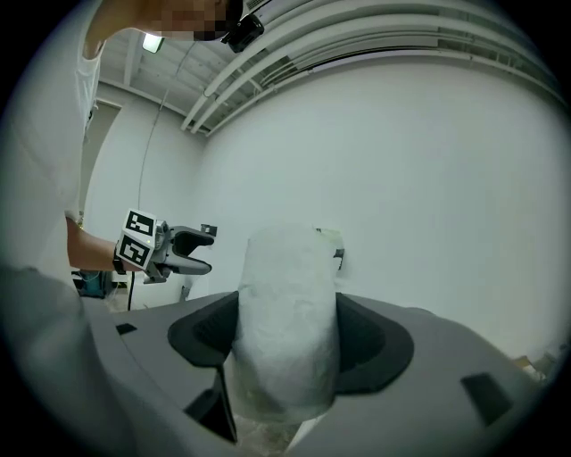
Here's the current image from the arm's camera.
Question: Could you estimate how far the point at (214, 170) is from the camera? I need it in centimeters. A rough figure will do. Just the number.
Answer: 157

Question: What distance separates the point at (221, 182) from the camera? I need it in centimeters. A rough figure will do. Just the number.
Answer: 138

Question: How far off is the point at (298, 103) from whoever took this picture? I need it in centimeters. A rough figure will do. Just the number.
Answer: 89

